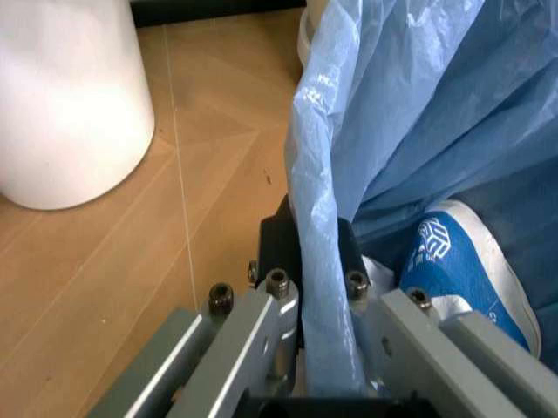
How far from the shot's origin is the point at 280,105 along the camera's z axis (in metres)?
0.762

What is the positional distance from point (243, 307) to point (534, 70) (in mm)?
177

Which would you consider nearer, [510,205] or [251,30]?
[510,205]

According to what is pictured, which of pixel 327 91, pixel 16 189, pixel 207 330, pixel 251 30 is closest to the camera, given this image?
pixel 207 330

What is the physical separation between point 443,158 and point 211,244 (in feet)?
1.484

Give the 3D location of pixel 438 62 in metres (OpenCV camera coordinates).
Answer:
(0.082, -0.057, 0.141)

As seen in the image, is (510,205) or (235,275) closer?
(510,205)

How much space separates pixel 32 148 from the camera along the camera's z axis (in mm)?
470

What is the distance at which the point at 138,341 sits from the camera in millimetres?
468

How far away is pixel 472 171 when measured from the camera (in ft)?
0.592

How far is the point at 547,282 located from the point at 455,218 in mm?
57

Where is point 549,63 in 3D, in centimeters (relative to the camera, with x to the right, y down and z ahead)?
(14.4, -5.9, 14.7)

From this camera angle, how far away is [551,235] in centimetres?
16.7

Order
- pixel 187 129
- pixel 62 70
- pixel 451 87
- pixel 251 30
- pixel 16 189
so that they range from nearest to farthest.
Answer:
pixel 451 87 → pixel 62 70 → pixel 16 189 → pixel 187 129 → pixel 251 30

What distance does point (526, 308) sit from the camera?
182 mm

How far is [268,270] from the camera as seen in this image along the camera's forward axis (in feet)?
0.316

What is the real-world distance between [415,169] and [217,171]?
513 mm

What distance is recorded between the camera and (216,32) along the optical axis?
90.5cm

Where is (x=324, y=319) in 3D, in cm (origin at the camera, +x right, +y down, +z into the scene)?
(1.4, 2.4, 8.3)

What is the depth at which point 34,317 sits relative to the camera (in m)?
0.474

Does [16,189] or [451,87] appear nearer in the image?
[451,87]

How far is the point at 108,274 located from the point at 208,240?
186mm

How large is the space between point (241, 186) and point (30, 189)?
0.401 meters
